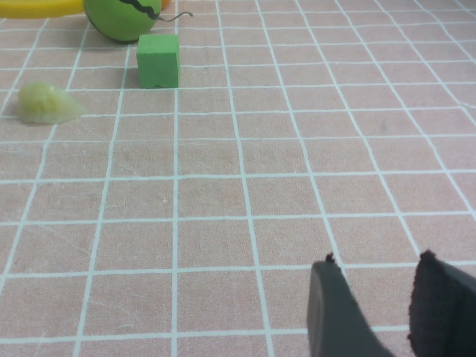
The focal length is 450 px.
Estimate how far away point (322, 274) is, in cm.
10.1
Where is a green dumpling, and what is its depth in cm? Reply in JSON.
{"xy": [46, 104], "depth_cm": 37.1}
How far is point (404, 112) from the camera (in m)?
0.389
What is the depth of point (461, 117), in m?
0.383
